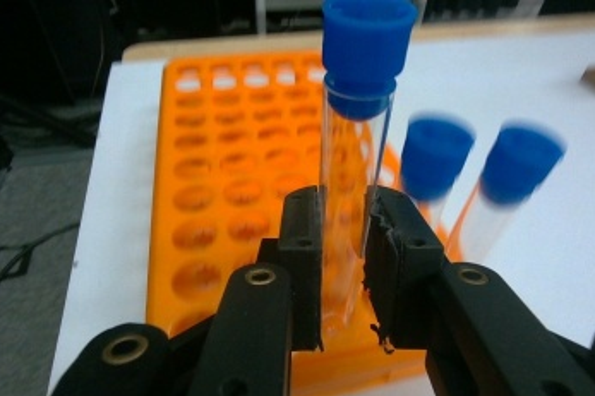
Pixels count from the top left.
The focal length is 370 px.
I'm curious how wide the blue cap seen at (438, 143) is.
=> 1.4 centimetres
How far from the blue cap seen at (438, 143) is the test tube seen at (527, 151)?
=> 2.4 centimetres
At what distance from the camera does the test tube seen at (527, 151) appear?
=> 9.3 centimetres
